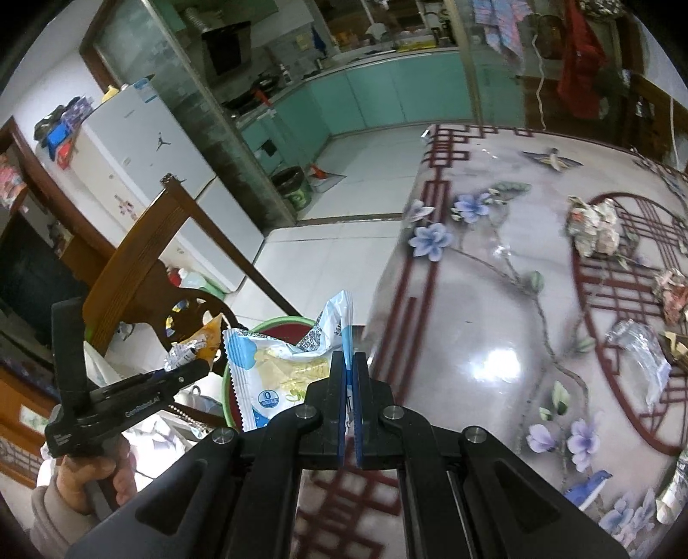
Q: Please tell me the depth of point (278, 176) as seen from the camera. Write numbers in words.
A: Six feet
Q: Which is closer to where the photo was taken from, the flowered glossy table seen at (495, 310) or point (387, 143)?
A: The flowered glossy table seen at (495, 310)
Q: Is the distance from the camera to point (502, 380) greater than the distance to point (256, 263)? Yes or no?
A: No
Q: In this picture, how far from the camera is point (328, 191)? Write numbers in words.
A: Six feet
Q: How far does point (304, 178) lie from the point of view of this shot? Write numbers in words.
A: Six feet
Q: Estimate the distance from the camera to point (210, 83). Write numbers in words.
A: Five feet
